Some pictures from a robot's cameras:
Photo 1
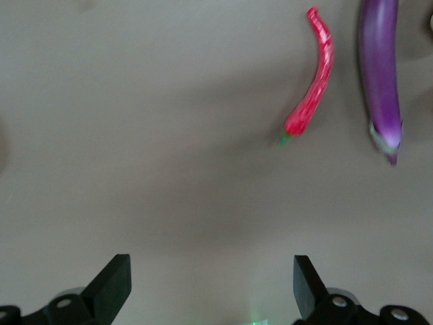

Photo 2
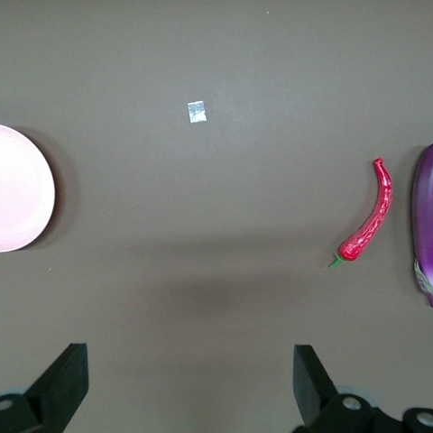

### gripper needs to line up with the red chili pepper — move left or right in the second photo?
right

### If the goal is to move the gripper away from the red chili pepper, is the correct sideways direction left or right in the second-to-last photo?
left

